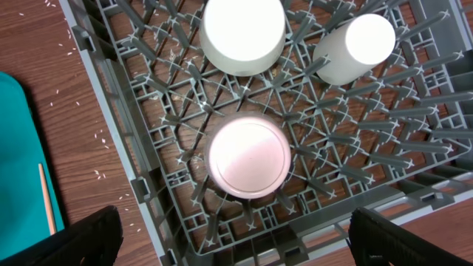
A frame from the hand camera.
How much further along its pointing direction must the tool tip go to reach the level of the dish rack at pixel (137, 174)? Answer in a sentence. The along-axis distance from the fingertips to the dish rack at pixel (137, 174) works out to 163 millimetres.
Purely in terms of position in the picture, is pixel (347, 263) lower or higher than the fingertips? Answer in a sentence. Pixel (347, 263) is lower in the picture.
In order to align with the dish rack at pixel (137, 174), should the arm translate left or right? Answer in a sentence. With the gripper as reference, the dish rack at pixel (137, 174) sits to the left.
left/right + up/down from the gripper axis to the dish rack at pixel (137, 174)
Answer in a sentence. In gripper coordinates, pointing the fingers straight at the dish rack at pixel (137, 174) calls for a shift of 116 millimetres left and 91 millimetres down.
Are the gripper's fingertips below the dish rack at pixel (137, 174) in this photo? Yes.
